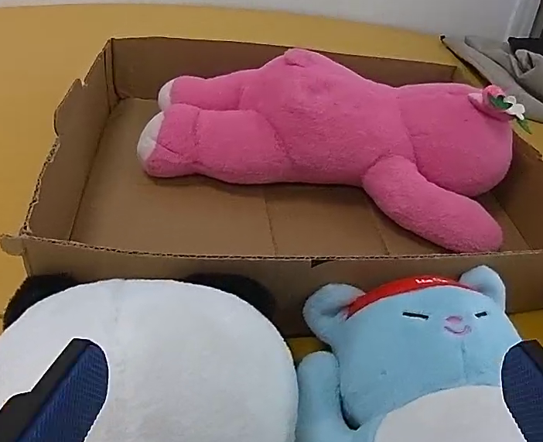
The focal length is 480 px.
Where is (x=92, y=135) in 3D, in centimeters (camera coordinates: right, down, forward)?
(-17.0, -7.9, 42.5)

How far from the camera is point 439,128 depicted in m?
0.41

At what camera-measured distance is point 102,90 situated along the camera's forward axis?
1.525ft

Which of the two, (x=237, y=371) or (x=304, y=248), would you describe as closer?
(x=237, y=371)

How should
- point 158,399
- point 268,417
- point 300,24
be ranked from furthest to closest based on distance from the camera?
point 300,24
point 268,417
point 158,399

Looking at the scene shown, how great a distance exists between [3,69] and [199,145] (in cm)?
39.6

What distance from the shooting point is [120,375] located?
0.17 meters

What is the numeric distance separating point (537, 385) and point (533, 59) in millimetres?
839

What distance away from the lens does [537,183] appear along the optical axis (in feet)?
1.41

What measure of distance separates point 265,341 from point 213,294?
0.103 feet

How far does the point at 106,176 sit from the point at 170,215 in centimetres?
8.0

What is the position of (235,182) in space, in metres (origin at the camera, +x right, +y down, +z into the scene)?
(-0.032, -0.034, 0.417)

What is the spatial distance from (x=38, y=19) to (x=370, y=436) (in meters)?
0.86

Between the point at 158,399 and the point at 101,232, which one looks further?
the point at 101,232

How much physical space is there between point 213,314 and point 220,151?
0.23 m

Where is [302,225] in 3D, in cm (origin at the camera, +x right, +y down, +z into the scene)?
(2.7, 0.4, 40.6)

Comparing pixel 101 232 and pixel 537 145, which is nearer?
pixel 101 232

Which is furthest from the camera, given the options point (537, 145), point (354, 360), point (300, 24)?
point (300, 24)

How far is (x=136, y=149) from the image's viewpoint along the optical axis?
1.487ft

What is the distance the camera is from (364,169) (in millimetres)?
409

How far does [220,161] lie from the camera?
1.319 feet

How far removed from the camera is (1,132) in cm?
45.8

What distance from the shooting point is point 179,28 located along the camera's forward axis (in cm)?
77.0
